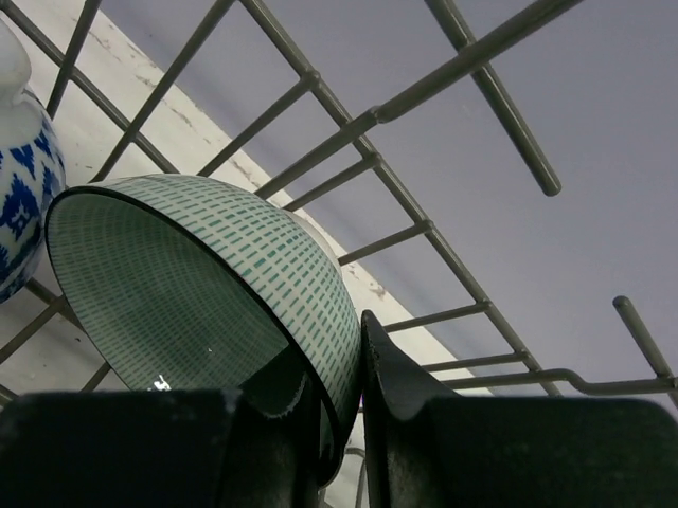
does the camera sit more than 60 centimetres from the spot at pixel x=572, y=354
nope
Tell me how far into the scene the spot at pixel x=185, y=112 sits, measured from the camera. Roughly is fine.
27 centimetres
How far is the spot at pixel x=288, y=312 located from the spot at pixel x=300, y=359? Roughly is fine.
1 centimetre
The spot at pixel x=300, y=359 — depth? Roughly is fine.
9 centimetres
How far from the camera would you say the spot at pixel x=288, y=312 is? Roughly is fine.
9 centimetres
